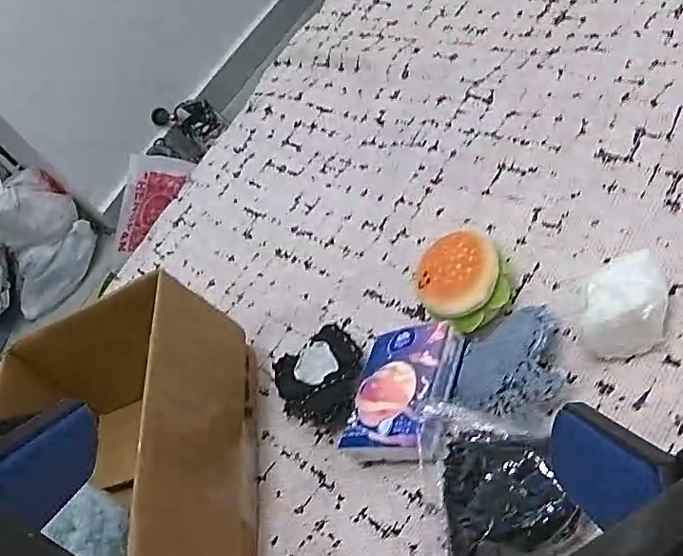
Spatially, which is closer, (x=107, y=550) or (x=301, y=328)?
(x=107, y=550)

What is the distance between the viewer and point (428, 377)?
34.5cm

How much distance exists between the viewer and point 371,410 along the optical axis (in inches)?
13.94

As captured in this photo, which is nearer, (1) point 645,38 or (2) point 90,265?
(1) point 645,38

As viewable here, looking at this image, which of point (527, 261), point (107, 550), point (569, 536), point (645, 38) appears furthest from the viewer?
point (645, 38)

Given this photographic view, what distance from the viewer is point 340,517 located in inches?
13.86

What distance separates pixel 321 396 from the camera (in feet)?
1.297

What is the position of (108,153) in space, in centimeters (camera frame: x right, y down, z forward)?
(-52.2, -27.6, 152.0)

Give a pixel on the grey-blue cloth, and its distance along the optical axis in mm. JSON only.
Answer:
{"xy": [516, 360], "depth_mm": 322}

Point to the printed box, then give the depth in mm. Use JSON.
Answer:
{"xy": [401, 393], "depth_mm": 348}

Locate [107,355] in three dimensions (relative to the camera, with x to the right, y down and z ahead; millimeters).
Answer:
(-155, 52, 451)

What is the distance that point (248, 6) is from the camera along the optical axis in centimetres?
166.0

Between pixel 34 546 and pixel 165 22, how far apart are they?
1624 millimetres

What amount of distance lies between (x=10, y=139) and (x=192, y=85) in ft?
1.480

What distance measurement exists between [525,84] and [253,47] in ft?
4.438

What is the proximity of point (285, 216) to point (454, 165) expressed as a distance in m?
0.139

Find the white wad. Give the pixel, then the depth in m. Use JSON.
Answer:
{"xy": [625, 307], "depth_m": 0.292}

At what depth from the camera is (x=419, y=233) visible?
1.414 ft

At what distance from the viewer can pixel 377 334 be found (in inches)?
16.51

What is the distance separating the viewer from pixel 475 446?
11.57 inches

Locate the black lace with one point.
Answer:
(318,374)

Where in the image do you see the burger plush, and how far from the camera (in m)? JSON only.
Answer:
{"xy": [460, 274], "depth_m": 0.362}
